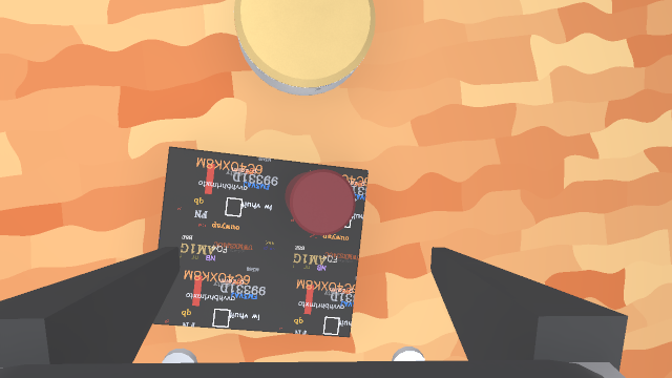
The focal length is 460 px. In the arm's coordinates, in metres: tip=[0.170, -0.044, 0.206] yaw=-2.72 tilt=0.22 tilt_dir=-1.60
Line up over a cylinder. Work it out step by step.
Cylinder: pixel (320, 202)
Going straight down, the gripper lands at: (290, 220)
Gap right in the picture ≈ 0.010 m
Gap up in the picture ≈ 0.015 m
Picture right, in the arm's axes = (cos(yaw), sin(yaw)) = (cos(-2.72), sin(-2.72)) = (-0.912, -0.409)
Picture up, in the arm's axes = (-sin(yaw), cos(yaw)) = (0.409, -0.912)
Move = gap right · picture right + gap up · picture up = 0.010 · (-0.912, -0.409) + 0.015 · (0.409, -0.912) = (-0.003, -0.018) m
New position = tip + move = (0.170, -0.044) + (-0.003, -0.018) = (0.167, -0.062) m
Length of the move = √((-0.003)² + (-0.018)²) = 0.018 m
Lined up before moving (within 0.02 m)? 0.018 < 0.02, so yes
